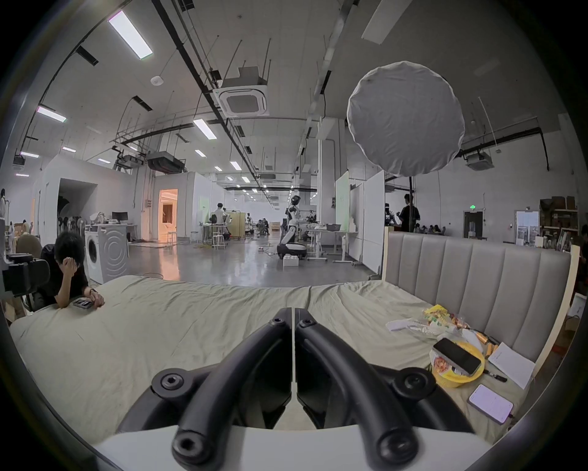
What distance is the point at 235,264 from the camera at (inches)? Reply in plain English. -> Measured from the camera, the point at 235,264 is 143.4 inches away.
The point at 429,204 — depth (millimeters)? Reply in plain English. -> From where the picture was taken, the point at 429,204 is about 6701 millimeters away.
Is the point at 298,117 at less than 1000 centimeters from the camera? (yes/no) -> yes
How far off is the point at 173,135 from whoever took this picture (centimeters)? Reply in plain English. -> From where the picture was taken, the point at 173,135 is about 525.3 centimeters away.
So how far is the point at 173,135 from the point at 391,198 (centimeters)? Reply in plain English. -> The actual distance between the point at 173,135 and the point at 391,198 is close to 1086.5 centimeters.
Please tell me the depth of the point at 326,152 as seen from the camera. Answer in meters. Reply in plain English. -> From the lens, the point at 326,152 is about 5.975 meters away.
